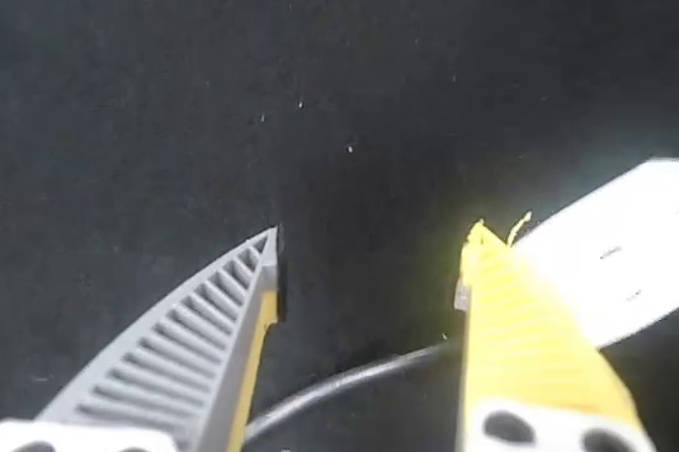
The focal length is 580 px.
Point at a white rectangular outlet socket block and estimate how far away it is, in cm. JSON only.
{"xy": [641, 249], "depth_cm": 13.4}
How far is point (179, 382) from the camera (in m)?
0.08
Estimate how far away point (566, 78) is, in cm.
15.8
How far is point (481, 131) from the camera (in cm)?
15.7
